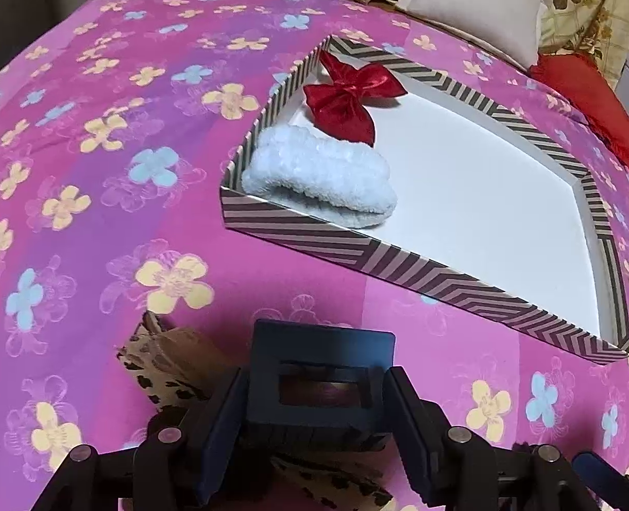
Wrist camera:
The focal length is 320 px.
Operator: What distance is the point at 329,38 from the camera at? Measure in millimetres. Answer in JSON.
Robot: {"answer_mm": 252}
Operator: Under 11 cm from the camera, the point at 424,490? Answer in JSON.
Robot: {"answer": true}
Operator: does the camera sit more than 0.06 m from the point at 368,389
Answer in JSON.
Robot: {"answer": true}
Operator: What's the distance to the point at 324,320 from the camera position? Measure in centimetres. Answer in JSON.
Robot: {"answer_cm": 16}
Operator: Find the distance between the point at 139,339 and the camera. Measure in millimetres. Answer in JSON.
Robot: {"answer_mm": 135}
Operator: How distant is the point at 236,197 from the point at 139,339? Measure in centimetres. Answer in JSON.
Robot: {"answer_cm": 8}
